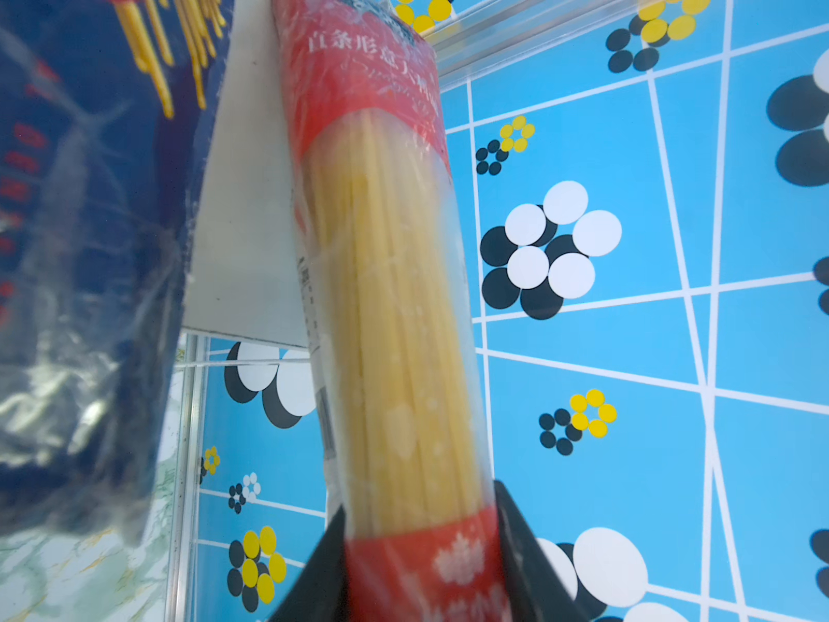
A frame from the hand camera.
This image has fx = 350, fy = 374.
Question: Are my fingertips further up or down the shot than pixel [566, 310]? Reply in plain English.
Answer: In the shot, the fingertips appear further down.

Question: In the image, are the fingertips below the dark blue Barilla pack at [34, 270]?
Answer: Yes.

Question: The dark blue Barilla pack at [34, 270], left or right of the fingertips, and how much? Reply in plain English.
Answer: Lining my fingers up with the dark blue Barilla pack at [34, 270] takes a sideways move of 0.060 metres left.

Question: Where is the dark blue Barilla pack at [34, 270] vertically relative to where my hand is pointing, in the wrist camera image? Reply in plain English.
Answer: For the arm to point straight at the dark blue Barilla pack at [34, 270], its up/down shift in the gripper's own frame is 0.067 metres up.

